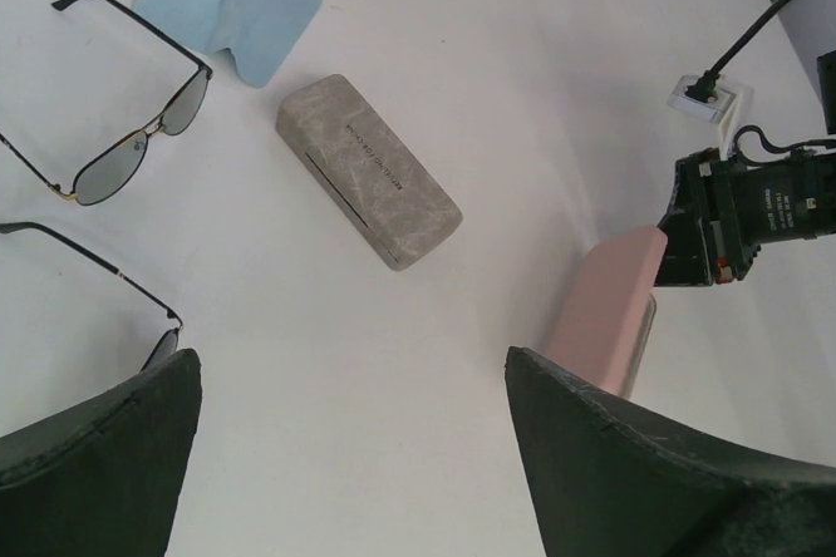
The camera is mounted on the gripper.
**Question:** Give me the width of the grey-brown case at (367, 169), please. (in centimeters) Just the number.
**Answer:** 7.1

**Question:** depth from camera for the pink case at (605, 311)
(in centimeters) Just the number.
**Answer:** 40.5

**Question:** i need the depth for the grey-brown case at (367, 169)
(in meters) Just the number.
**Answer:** 0.410

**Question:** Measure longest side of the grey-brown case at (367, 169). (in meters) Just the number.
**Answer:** 0.160

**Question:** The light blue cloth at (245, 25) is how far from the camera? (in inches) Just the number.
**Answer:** 18.2

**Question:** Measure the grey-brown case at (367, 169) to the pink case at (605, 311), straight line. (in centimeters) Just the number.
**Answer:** 20.9

